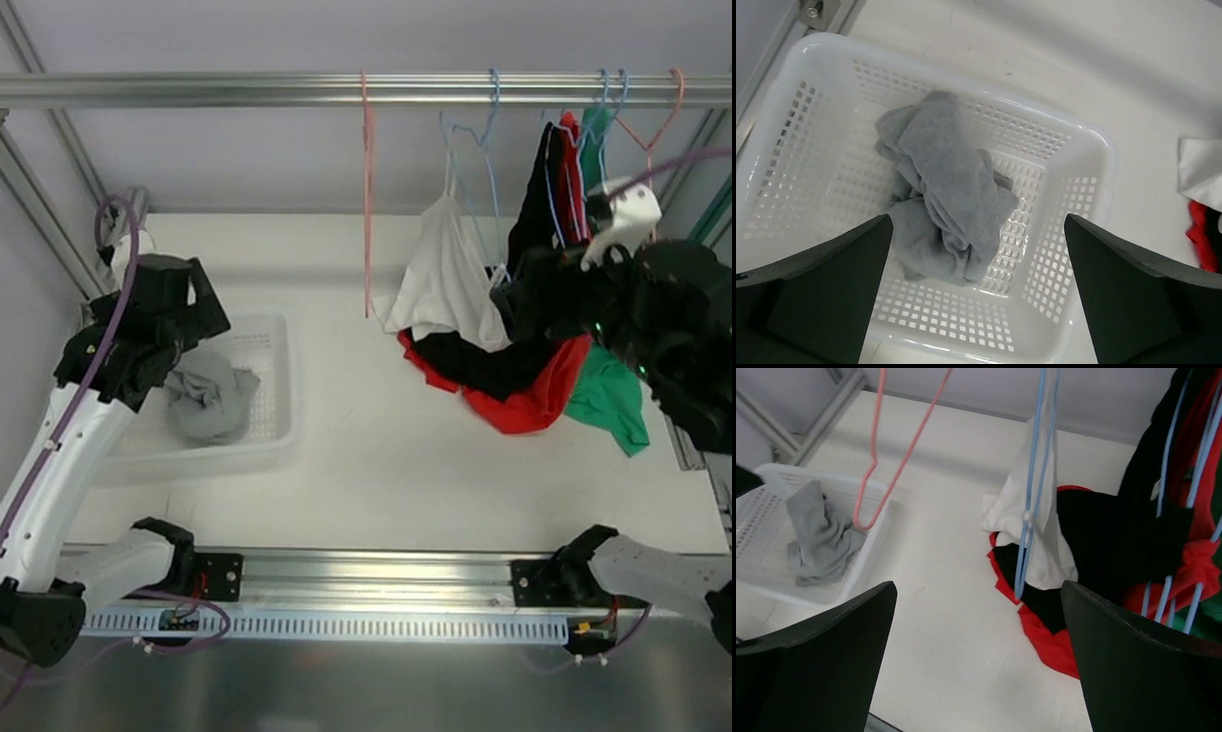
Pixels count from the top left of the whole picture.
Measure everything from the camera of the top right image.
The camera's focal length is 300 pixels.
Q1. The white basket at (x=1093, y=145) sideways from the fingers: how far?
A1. Right by 12cm

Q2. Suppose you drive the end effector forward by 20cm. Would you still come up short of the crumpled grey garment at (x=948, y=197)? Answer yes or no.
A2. No

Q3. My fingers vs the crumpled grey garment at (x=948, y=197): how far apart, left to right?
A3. Left by 3cm

